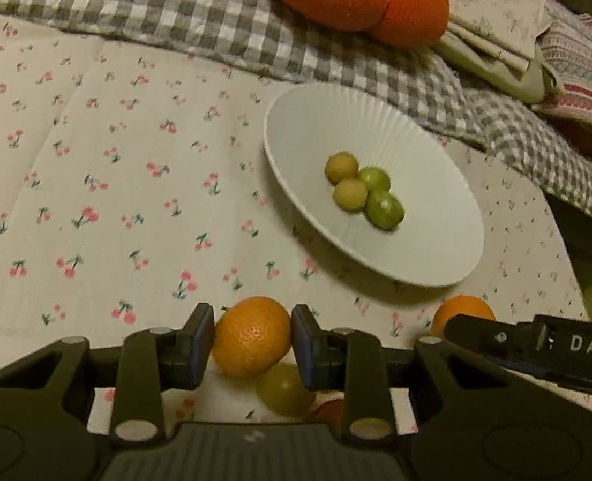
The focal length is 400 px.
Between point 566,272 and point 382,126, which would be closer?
point 382,126

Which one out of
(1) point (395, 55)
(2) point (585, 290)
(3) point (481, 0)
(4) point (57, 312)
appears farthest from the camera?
(2) point (585, 290)

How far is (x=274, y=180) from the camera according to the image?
0.31 m

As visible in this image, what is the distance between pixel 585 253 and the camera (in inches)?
31.48

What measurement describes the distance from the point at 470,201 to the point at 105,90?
350 millimetres

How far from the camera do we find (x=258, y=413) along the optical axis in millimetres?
210

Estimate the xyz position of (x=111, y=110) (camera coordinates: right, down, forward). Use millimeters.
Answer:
(-149, -106, 288)

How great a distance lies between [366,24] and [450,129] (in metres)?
0.17

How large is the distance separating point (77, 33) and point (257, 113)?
20.7cm

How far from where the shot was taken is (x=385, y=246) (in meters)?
0.31

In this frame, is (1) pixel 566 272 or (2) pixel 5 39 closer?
(2) pixel 5 39

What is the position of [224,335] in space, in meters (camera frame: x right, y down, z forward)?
(-0.027, 0.036, 0.148)

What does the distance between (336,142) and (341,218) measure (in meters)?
0.09

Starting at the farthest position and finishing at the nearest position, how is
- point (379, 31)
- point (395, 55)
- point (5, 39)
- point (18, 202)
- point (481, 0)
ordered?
point (481, 0) > point (395, 55) > point (379, 31) > point (5, 39) > point (18, 202)

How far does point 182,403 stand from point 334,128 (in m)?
0.27

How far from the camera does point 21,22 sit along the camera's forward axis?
28.8 centimetres

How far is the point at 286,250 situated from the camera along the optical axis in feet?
0.92

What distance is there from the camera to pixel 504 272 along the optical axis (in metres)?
0.39

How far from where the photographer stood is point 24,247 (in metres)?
0.20

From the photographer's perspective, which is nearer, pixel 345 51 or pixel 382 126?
pixel 382 126

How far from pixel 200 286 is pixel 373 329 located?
0.12 m

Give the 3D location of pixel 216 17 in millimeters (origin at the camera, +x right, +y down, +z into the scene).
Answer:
(-77, -229, 359)

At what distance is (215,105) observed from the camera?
33.3 cm
